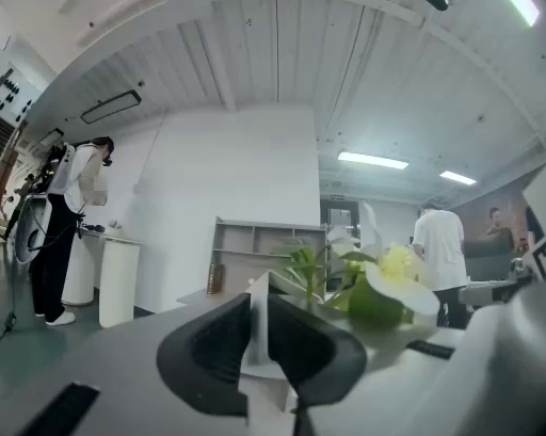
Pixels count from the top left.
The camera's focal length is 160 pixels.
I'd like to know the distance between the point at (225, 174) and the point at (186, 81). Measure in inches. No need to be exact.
53 inches
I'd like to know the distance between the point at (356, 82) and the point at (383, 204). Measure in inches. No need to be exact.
141 inches
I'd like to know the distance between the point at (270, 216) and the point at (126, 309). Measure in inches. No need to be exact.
57 inches
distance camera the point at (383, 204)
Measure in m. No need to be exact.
4.11 meters
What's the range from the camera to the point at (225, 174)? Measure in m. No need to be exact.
1.51 meters
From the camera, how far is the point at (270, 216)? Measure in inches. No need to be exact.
55 inches
